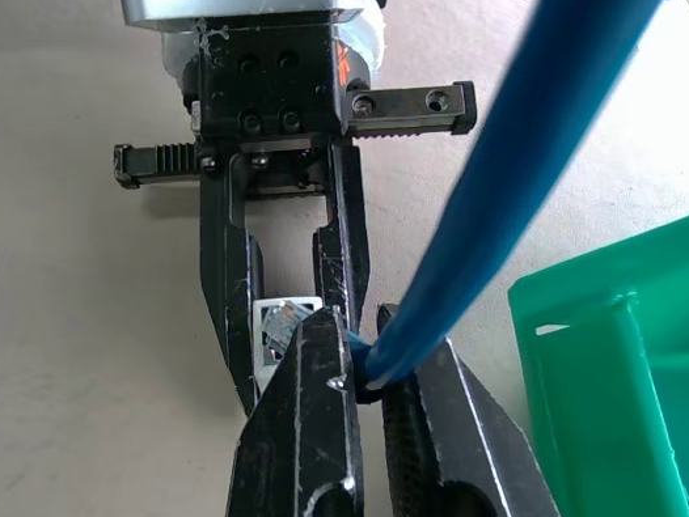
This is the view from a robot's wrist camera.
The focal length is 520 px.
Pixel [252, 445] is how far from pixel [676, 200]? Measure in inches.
8in.
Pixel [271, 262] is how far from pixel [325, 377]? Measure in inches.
4in.
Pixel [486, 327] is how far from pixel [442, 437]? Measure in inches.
4in.
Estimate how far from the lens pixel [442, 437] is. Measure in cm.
6cm.
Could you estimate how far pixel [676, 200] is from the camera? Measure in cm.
20cm.
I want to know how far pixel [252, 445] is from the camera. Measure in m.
0.06m.
